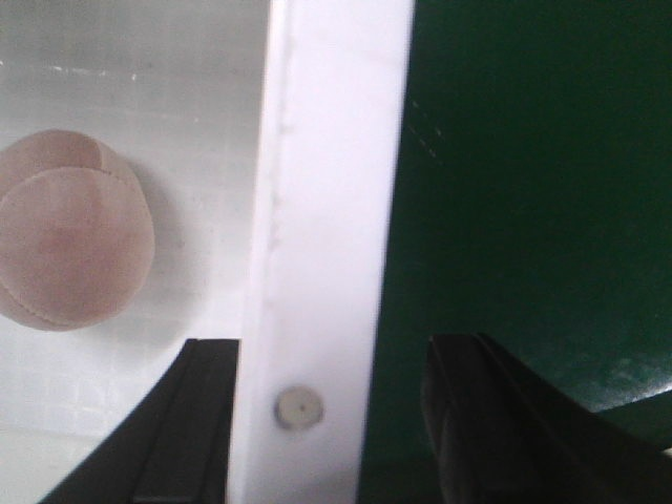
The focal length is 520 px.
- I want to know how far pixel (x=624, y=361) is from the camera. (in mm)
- The camera is 273 mm from pixel (x=624, y=361).
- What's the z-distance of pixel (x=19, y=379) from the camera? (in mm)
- Estimated at 280 mm.
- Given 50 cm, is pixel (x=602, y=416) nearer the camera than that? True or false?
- true
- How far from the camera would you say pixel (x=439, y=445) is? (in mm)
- It's about 100 mm away.
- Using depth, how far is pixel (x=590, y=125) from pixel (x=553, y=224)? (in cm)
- Looks like 5.4 cm.
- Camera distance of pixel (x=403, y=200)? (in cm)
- I'd estimate 28.1 cm.
